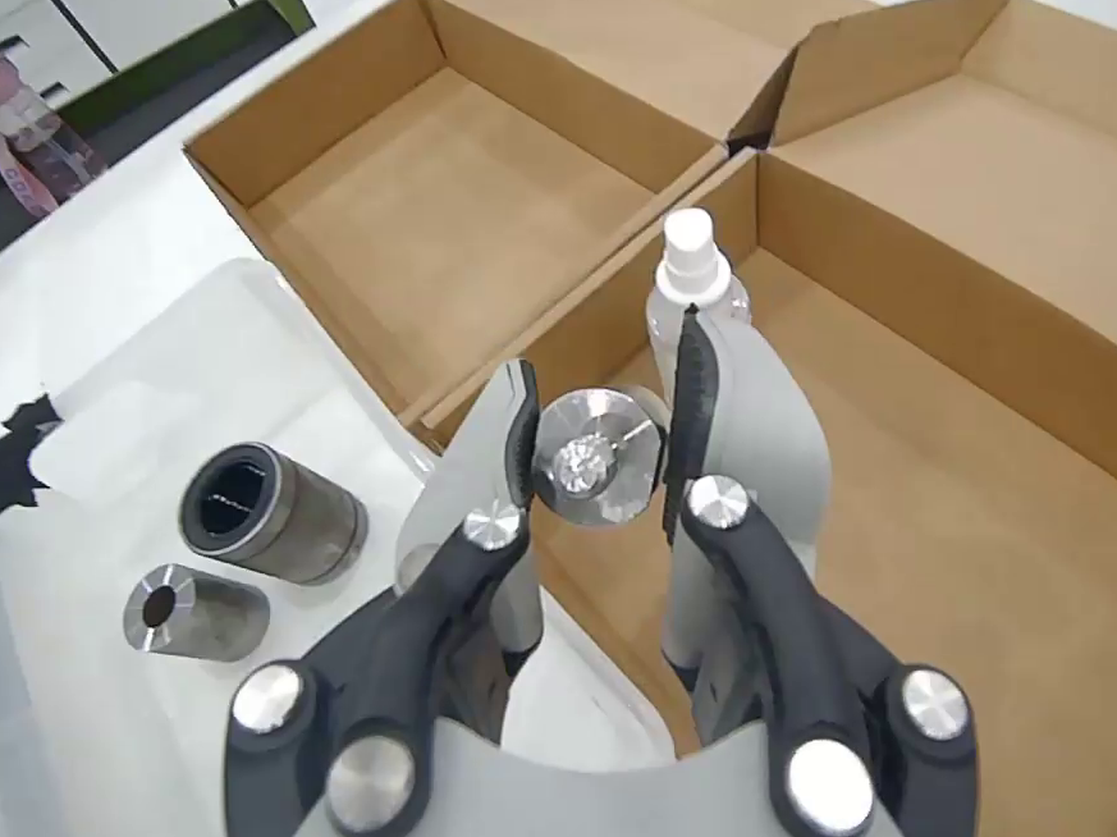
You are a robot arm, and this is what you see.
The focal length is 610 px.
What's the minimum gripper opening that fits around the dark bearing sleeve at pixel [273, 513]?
approx. 53 millimeters
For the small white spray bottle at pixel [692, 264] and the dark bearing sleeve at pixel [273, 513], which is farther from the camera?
the dark bearing sleeve
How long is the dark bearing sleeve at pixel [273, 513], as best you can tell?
approx. 82 millimeters
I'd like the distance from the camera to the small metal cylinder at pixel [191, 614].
approx. 261 millimeters
